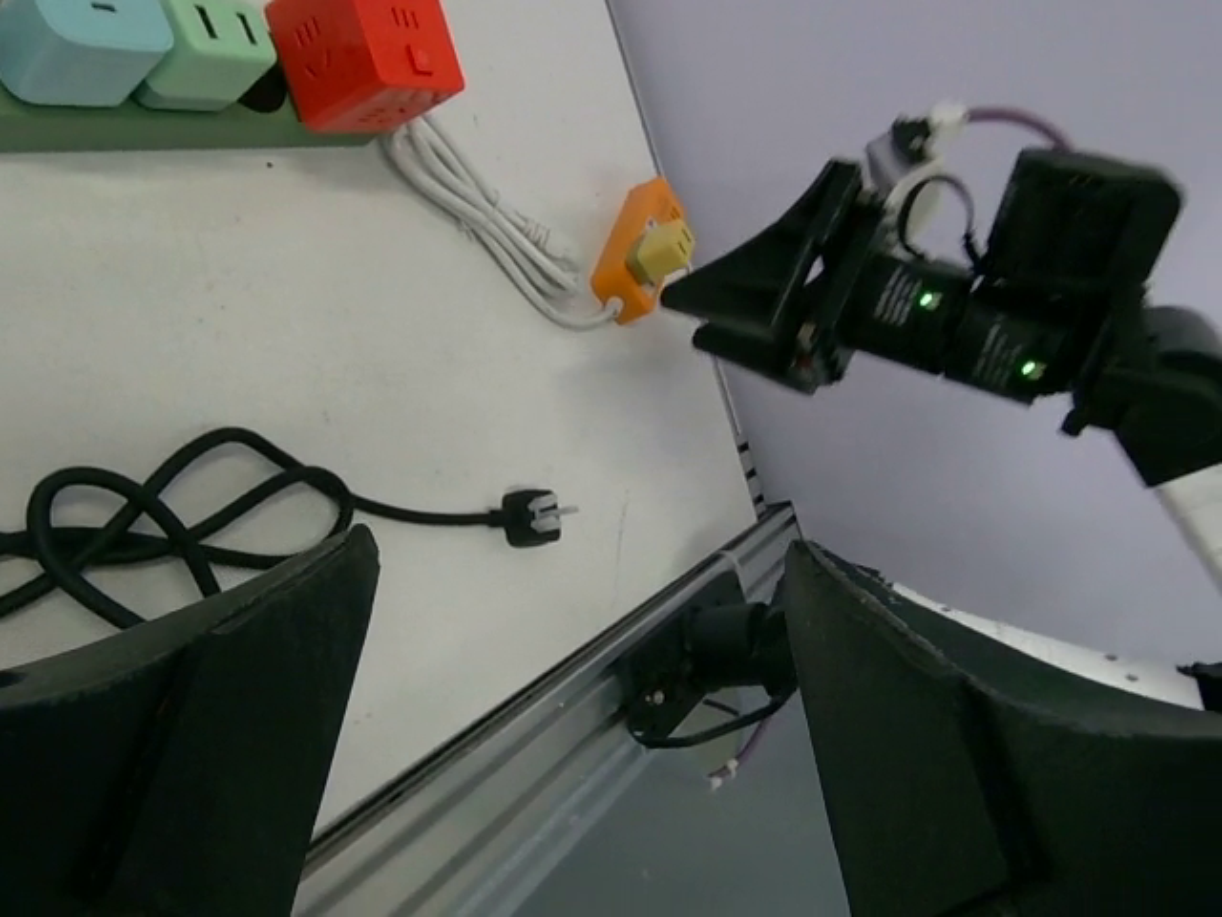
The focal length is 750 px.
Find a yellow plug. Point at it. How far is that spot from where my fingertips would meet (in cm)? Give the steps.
Where the fingertips would meet: at (578, 552), depth: about 14.9 cm
Yellow plug: at (663, 249), depth: about 58.3 cm
Forward = object depth - fingertip depth = 58.3 - 14.9 = 43.4 cm
Right of the fingertips: about 4.9 cm
Down from the fingertips: about -18.5 cm
Total distance = sqrt(forward^2 + right^2 + down^2) = sqrt(43.4^2 + 4.9^2 + (-18.5)^2) = 47.4 cm
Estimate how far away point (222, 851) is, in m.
0.090
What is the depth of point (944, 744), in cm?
7.9
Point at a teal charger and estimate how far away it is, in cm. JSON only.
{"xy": [222, 52], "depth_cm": 28.6}
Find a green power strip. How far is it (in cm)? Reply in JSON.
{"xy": [90, 134], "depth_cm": 29.7}
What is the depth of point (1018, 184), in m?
0.338
